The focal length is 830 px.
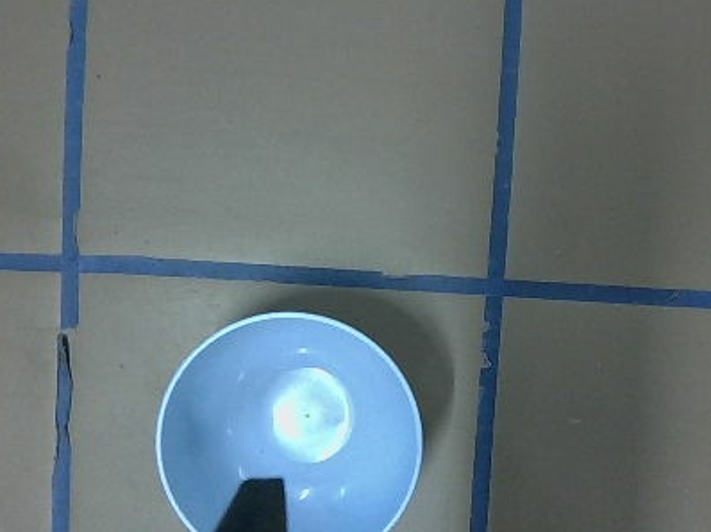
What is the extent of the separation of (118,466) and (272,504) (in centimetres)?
39.4

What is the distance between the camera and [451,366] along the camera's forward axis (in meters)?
0.479

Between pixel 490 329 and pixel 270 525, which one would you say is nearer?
pixel 270 525

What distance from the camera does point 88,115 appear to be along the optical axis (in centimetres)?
48.7

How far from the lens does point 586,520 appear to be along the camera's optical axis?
1.565 feet

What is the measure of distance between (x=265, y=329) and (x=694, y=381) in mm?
244

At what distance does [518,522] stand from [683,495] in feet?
0.316

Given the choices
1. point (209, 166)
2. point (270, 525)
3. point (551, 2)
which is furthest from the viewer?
point (209, 166)

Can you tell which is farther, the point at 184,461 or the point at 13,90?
the point at 13,90

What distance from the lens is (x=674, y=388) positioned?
46.3cm

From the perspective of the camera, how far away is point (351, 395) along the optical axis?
1.566 feet

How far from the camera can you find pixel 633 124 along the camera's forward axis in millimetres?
451

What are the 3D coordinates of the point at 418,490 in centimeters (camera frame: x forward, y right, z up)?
(49.0, 3.7, -13.1)

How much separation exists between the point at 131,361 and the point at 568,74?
11.86 inches

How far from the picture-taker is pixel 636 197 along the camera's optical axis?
0.455m

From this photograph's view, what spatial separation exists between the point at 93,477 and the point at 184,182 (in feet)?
0.598

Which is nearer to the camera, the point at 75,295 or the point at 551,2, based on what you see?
the point at 551,2

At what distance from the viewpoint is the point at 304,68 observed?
470 millimetres

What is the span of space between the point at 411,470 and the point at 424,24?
0.244 meters

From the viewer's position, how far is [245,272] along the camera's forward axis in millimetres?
487

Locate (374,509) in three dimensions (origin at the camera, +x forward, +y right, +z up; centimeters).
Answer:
(45.1, 1.0, -13.1)

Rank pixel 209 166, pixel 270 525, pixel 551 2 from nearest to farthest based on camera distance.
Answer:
pixel 270 525
pixel 551 2
pixel 209 166

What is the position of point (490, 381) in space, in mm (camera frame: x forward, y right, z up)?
(477, 78, -67)
